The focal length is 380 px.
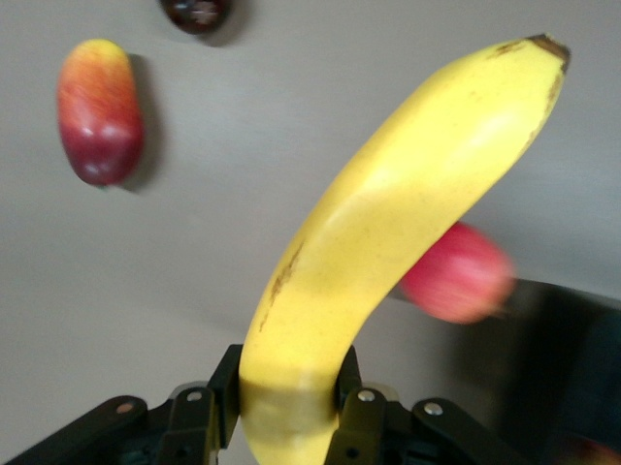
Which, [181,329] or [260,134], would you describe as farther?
[181,329]

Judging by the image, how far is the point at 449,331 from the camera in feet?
1.12

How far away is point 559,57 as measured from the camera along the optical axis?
98 millimetres

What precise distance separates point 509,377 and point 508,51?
0.32 m

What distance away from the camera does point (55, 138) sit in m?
0.36

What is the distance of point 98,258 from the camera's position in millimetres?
376

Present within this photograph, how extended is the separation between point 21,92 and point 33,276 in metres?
0.18

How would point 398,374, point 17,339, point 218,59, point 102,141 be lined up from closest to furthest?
point 102,141 < point 218,59 < point 398,374 < point 17,339

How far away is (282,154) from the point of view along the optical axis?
0.34 metres

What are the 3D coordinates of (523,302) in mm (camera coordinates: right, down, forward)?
(184, 58, 328)

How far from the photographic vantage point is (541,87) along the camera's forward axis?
96 mm

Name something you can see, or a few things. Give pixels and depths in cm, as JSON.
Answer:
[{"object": "banana", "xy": [388, 223], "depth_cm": 10.3}]

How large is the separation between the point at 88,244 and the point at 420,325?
13.12 inches

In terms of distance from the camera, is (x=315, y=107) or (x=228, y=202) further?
(x=228, y=202)

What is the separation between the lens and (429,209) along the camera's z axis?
4.01 inches

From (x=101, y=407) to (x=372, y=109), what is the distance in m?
0.29

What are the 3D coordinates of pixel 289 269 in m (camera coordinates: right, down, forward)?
(-0.007, 0.010, 0.111)

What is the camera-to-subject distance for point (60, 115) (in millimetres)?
306
